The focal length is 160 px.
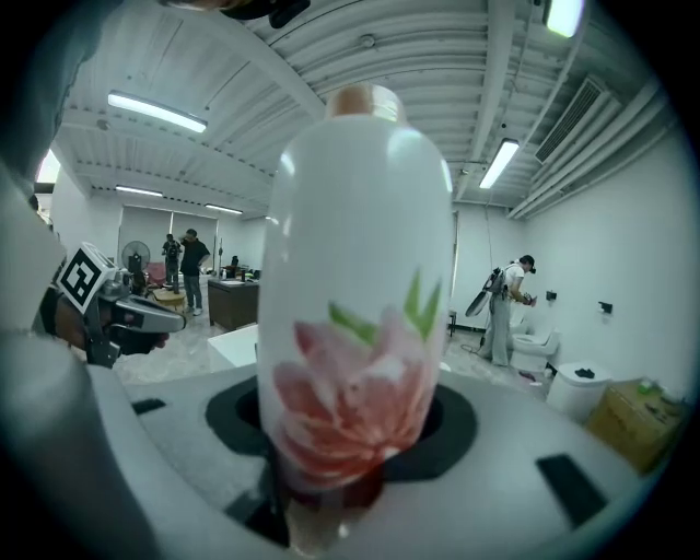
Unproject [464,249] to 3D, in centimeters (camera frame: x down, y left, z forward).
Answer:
(-62.9, -248.6, 308.8)

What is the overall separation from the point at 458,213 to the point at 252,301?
167.73 inches

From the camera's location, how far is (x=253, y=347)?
3.188 ft

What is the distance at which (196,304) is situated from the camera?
8.086 feet

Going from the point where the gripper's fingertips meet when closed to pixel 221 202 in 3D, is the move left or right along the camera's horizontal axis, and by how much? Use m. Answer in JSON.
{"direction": "left", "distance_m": 3.646}

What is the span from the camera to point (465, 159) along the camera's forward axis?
5.824 feet

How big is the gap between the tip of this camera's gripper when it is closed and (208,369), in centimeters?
202.7

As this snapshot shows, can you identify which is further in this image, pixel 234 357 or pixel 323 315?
pixel 234 357

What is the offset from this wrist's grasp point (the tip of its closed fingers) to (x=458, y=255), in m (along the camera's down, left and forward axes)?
(-0.569, -2.391, 3.049)

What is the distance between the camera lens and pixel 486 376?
1460 millimetres

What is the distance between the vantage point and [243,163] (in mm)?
2294

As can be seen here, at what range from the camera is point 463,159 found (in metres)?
1.80

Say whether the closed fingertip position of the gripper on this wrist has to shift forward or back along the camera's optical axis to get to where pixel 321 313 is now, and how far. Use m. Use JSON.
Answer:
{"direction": "back", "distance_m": 0.084}

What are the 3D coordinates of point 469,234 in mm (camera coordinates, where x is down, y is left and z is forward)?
(-955, -2596, 3002)

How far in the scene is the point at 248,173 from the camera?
8.122ft

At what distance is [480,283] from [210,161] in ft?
18.75

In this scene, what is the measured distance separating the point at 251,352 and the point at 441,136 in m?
2.91

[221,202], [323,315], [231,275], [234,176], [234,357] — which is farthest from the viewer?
[231,275]

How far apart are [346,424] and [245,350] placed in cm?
118.1

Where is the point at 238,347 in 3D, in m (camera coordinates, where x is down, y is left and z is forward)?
(0.441, 0.707, 0.918)

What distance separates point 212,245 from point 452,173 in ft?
23.46

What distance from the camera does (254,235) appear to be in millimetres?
4671

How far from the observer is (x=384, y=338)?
2.4 centimetres

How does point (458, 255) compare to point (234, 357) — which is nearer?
point (234, 357)

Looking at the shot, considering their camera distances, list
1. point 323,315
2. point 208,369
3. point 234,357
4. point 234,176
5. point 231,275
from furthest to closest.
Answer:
point 231,275 → point 234,176 → point 208,369 → point 234,357 → point 323,315

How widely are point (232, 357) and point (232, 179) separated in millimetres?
3797

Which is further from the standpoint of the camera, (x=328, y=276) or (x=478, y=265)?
(x=478, y=265)
